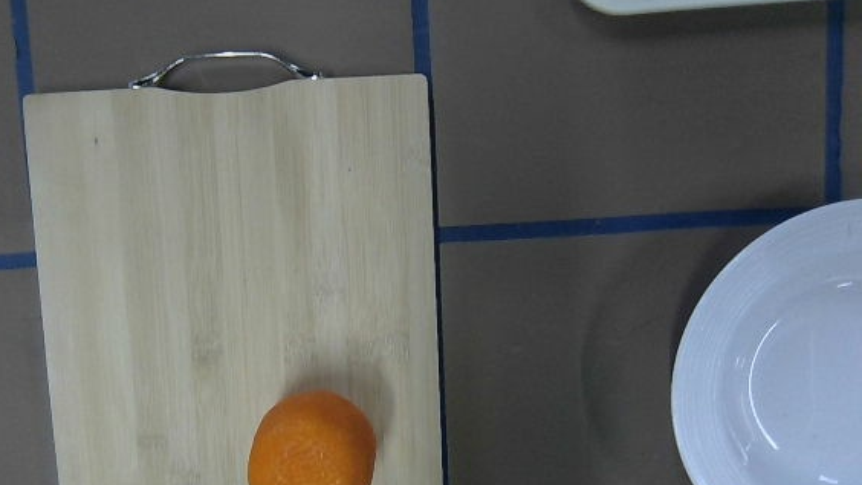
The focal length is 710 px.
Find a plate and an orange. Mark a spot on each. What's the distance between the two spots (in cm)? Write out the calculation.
Plate: at (768, 360), depth ≈ 42.6 cm
Orange: at (314, 450), depth ≈ 37.3 cm
Offset across the image ≈ 27.2 cm
Depth offset = 42.6 - 37.3 = 5.3 cm
Total distance = sqrt(offset across the image^2 + depth offset^2) = sqrt(27.2^2 + 5.3^2) = 27.7 cm
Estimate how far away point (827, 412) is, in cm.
43.2
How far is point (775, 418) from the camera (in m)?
0.432
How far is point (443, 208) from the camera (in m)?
0.429
